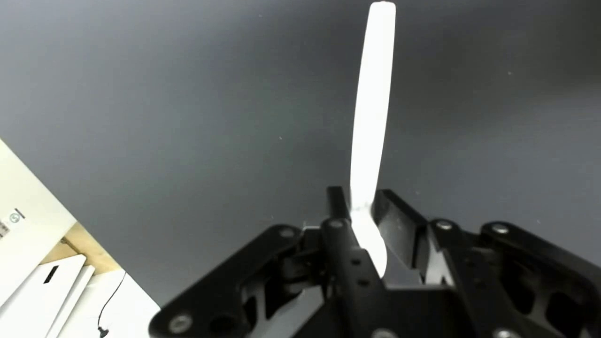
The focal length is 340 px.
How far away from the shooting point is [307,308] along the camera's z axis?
0.386 metres

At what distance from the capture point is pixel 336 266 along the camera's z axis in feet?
0.322

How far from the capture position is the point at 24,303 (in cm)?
158.7

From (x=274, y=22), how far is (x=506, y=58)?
0.158 metres

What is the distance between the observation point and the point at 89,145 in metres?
0.287

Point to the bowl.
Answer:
[373,246]

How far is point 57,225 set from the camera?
1.576 m

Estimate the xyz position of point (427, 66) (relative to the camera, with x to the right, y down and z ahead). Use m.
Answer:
(0.086, -0.072, 0.238)

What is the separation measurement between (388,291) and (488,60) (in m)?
0.209

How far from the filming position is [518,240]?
11.6 centimetres

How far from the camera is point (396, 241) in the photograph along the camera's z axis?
0.139m

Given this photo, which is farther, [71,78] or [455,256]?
[71,78]

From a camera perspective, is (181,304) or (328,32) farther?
(328,32)

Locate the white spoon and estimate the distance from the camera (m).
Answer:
[369,140], 0.159 m

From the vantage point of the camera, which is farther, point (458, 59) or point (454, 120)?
point (454, 120)

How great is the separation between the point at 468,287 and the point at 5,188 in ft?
5.622

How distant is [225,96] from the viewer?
257 mm

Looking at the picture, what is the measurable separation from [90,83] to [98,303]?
5.610ft

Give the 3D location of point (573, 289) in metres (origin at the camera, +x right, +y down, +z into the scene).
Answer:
(0.074, 0.032, 0.094)
